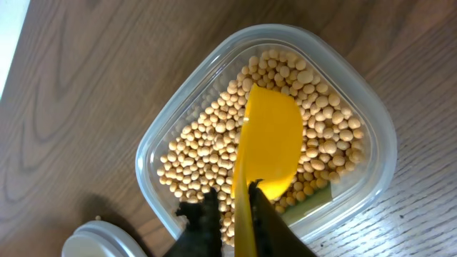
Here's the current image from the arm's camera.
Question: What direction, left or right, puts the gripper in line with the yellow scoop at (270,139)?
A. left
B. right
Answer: B. right

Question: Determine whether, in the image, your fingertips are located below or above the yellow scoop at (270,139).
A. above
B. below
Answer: B. below

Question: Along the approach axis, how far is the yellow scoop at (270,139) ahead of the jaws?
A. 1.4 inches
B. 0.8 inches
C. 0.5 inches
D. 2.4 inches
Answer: A. 1.4 inches

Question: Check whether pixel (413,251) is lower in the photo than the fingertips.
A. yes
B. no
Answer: A. yes

